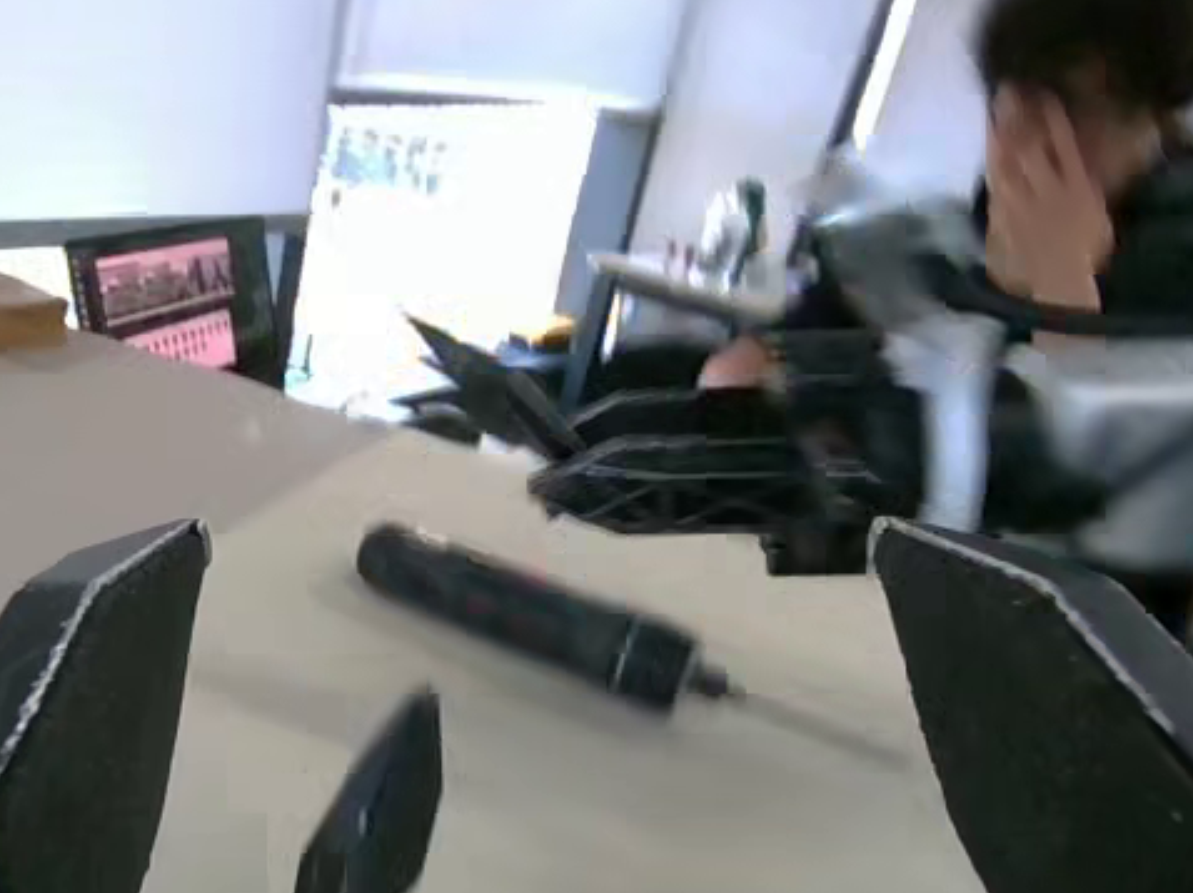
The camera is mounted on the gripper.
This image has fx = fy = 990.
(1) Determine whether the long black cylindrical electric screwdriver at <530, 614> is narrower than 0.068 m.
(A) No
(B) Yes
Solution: (B)
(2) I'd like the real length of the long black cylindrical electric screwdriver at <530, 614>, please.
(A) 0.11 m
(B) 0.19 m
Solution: (B)
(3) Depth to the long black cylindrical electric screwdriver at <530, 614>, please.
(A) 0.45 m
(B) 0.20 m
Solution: (A)
